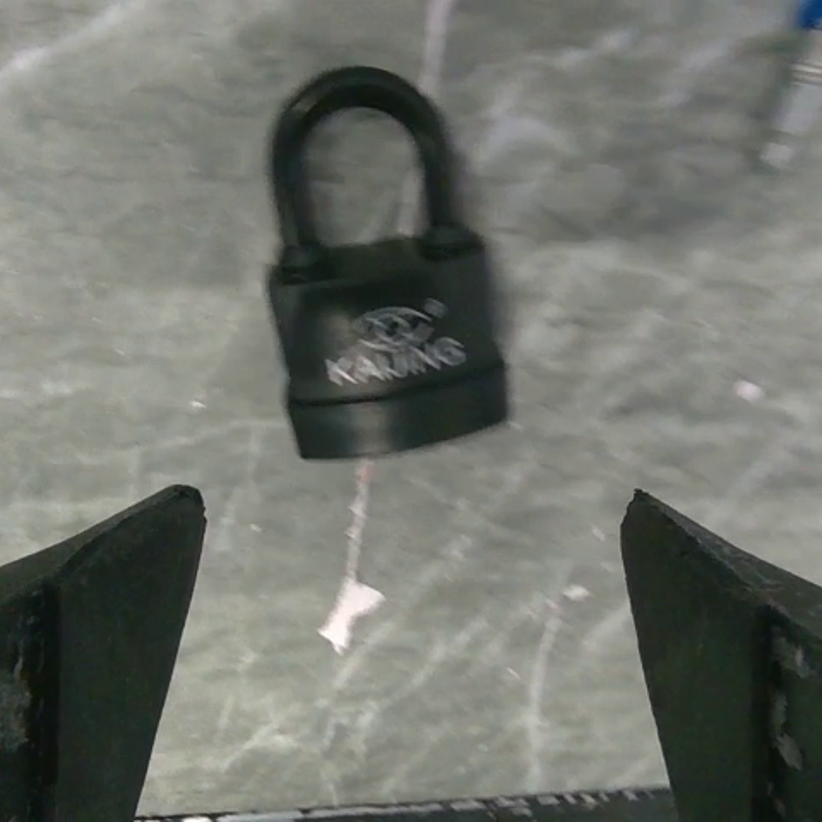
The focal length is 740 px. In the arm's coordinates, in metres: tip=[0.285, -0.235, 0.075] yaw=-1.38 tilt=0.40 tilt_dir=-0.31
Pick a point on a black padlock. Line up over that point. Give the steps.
Black padlock: pixel (386, 309)
Spot straight below the gripper: (387, 410)
Offset right in the image ~ 0.001 m
Offset up in the image ~ 0.025 m
Image right, in the arm's axes = (cos(yaw), sin(yaw)) = (cos(-1.38), sin(-1.38)) = (0.190, -0.982)
Image up, in the arm's axes = (-sin(yaw), cos(yaw)) = (0.982, 0.190)
Move = offset right * image right + offset up * image up = 0.001 * (0.190, -0.982) + 0.025 * (0.982, 0.190) = (0.025, 0.004) m
Goal = tip + move = (0.285, -0.235) + (0.025, 0.004) = (0.310, -0.231) m
Length of the move = sqrt(0.025**2 + 0.004**2) = 0.025 m
Lined up before moving (within 0.02 m)? 0.025 >= 0.02, so no
